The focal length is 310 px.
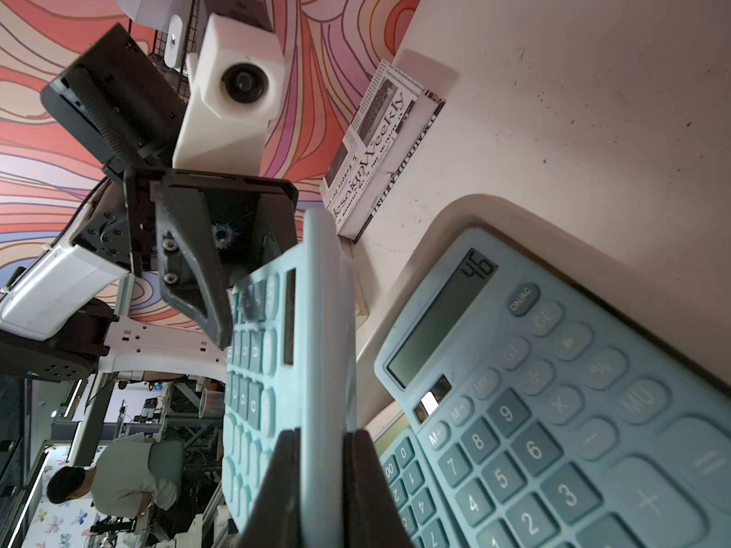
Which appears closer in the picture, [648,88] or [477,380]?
[477,380]

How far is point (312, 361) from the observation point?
0.084 meters

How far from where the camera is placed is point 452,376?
0.192 m

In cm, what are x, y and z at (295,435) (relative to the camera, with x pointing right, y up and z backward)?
(-2.0, -4.1, -8.3)

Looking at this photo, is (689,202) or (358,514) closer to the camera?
(358,514)

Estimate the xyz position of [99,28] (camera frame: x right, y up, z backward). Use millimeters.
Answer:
(-427, 368, -442)

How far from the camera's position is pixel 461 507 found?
0.167 meters

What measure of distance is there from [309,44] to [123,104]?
0.494 m

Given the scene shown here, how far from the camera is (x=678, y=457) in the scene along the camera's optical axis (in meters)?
0.116

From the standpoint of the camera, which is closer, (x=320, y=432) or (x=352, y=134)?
(x=320, y=432)

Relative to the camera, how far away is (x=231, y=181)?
7.37 inches

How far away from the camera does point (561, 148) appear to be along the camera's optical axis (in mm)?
307

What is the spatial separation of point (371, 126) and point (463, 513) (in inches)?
20.10

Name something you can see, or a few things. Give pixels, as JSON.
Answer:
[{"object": "person", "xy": [115, 474]}]

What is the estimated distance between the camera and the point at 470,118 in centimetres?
40.8

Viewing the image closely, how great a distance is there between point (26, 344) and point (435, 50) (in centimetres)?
66.3

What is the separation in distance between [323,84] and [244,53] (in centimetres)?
55.2

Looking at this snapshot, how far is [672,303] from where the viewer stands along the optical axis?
114 mm
